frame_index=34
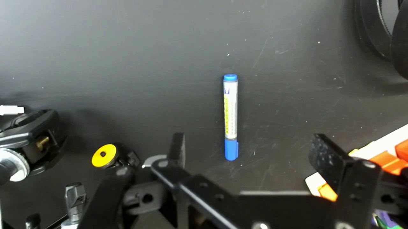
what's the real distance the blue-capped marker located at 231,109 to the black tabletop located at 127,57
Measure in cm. 14.9
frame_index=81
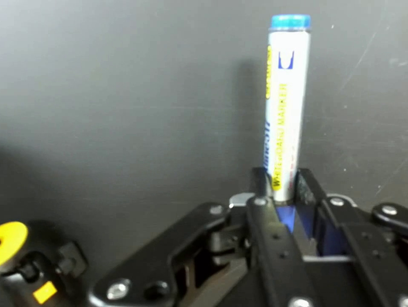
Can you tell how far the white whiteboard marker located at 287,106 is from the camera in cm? 14.3
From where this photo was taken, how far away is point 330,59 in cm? 19.1
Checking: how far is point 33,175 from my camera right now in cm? 21.4
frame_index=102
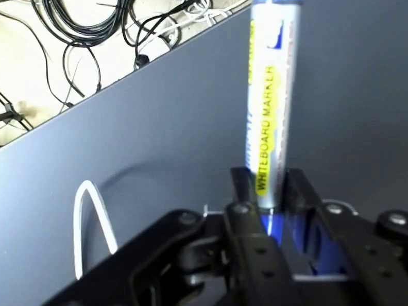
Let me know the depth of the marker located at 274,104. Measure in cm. 14.8
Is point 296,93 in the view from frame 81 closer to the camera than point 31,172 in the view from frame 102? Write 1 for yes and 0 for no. 1
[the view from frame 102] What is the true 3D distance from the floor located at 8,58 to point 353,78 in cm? 135.6
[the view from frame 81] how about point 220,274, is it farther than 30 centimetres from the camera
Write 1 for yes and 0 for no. 0
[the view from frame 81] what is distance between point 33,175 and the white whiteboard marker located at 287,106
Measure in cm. 17.0
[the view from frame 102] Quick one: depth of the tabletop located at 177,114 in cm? 28.2
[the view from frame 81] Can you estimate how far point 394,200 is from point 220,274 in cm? 16.5
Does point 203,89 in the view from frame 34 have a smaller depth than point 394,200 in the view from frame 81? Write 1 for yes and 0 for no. 0
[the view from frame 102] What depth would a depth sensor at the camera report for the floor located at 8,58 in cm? 132.3
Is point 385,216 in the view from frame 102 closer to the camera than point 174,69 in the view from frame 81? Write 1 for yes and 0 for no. 1
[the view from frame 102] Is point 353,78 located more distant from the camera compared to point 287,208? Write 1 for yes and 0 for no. 1
